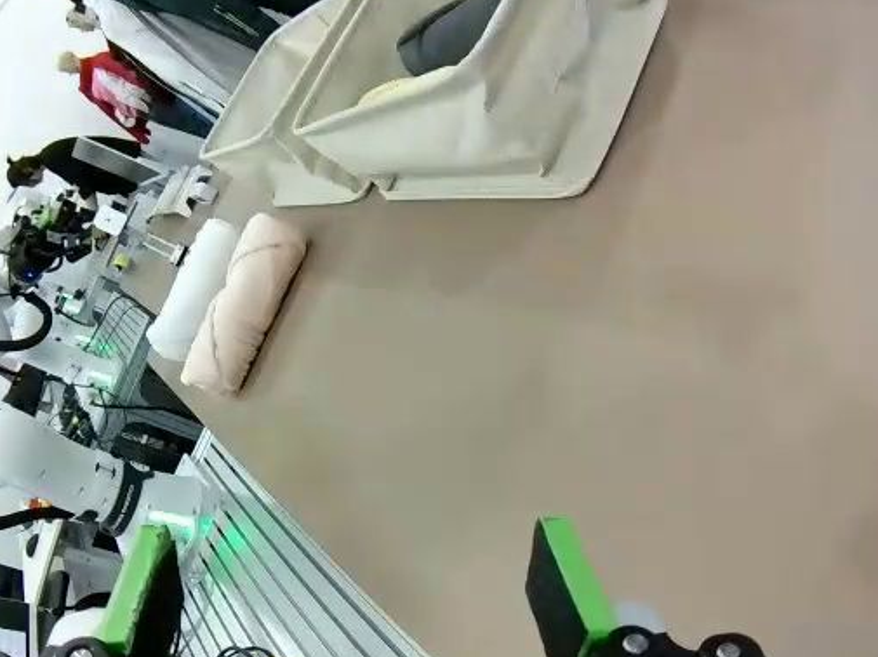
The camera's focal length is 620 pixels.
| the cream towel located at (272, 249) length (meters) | 0.212 |
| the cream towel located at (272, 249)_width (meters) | 0.072 |
